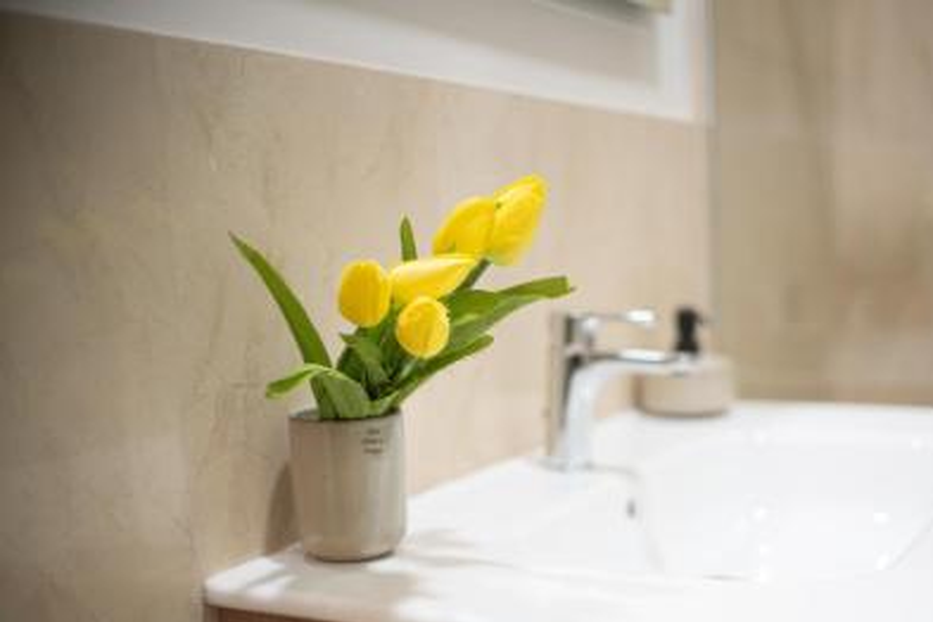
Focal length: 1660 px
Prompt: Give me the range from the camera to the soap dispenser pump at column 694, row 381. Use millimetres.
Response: It's roughly 1664mm from the lens.

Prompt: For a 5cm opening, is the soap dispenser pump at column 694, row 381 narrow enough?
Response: nope

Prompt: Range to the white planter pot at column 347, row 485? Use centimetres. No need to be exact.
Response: Roughly 110cm from the viewpoint.

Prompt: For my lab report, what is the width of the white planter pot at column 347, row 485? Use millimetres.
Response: Just about 74mm.

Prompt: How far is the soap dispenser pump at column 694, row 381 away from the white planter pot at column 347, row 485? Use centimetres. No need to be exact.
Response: Straight line: 63cm.

